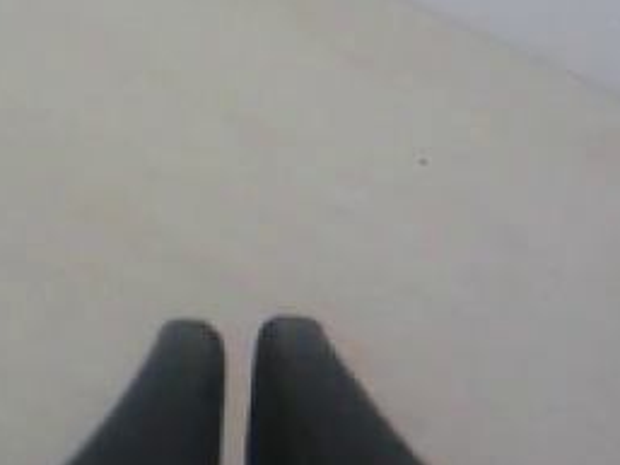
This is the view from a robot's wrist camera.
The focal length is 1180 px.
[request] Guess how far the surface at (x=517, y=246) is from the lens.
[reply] 52.0cm
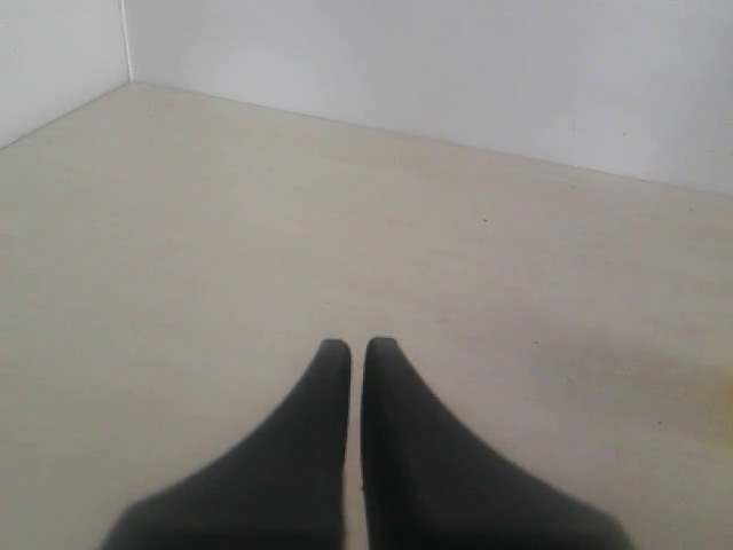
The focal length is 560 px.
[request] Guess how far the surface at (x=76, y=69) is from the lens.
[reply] 63.0cm
